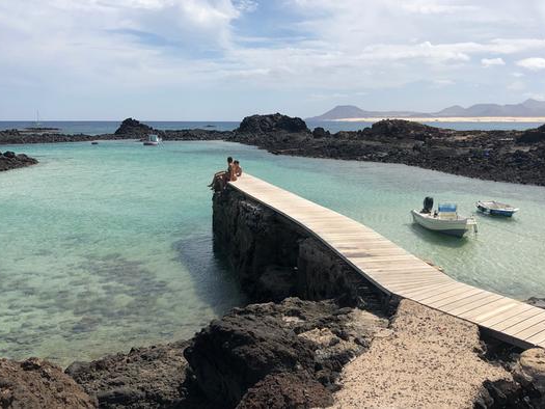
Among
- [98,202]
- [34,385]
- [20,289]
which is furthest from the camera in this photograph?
[98,202]

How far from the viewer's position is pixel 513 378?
206 inches

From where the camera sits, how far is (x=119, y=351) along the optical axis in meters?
9.73

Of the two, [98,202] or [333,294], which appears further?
[98,202]

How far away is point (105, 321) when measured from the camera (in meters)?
11.1

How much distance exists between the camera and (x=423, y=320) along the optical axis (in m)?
7.30

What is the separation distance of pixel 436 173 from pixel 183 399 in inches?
1374

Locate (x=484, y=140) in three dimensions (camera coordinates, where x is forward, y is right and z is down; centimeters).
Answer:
(5479, 2425, -731)

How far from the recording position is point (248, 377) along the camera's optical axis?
19.4 feet

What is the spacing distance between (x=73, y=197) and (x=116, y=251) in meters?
12.5

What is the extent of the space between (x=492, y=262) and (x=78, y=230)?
15052 mm

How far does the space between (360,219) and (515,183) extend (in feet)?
57.3

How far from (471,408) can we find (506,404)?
1.26 ft

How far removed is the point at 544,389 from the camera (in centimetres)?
483

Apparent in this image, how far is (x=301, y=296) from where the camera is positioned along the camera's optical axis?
1131 centimetres

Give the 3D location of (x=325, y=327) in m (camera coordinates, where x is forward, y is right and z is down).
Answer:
(7.33, 0.80, 1.84)

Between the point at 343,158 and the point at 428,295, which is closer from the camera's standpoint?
the point at 428,295

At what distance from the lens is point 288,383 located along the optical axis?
5512 millimetres

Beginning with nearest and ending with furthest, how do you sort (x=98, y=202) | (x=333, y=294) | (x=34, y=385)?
(x=34, y=385)
(x=333, y=294)
(x=98, y=202)

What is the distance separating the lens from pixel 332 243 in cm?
1093

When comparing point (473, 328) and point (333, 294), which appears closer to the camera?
point (473, 328)

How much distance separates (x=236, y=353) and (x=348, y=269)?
13.8 ft

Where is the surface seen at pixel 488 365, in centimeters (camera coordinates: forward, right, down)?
(605, 273, 204)
